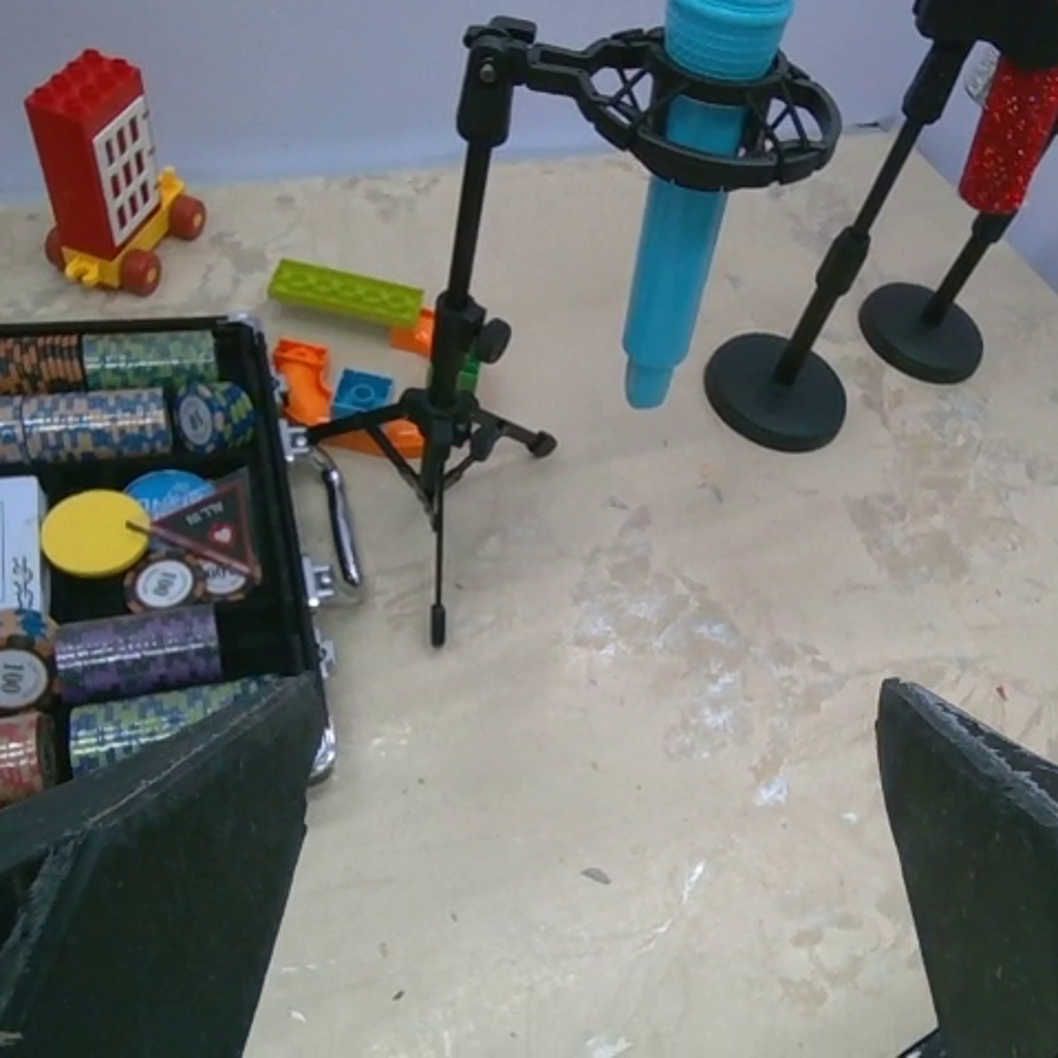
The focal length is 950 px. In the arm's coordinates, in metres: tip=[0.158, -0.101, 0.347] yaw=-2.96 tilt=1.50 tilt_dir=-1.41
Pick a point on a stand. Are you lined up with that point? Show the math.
Stand: pixel (457, 419)
Going straight down, the gripper lands at: (429, 1052)
Gap right in the image ≈ -0.031 m (as if seen from straight overhead; perspective puts the point's pixel right of the landing spot)
Gap up in the image ≈ 0.282 m
Image right, in the arm's axes = (cos(yaw), sin(yaw)) = (cos(-2.96), sin(-2.96)) = (-0.984, -0.181)
Image up, in the arm's axes = (-sin(yaw), cos(yaw)) = (0.181, -0.984)
Move = gap right × image right + gap up × image up = -0.031 × (-0.984, -0.181) + 0.282 × (0.181, -0.984) = (0.082, -0.272) m
New position = tip + move = (0.158, -0.101) + (0.082, -0.272) = (0.240, -0.373) m
Length of the move = √(0.082² + (-0.272)²) = 0.284 m
Lined up (within 0.02 m)? 0.284 ≥ 0.02, so no
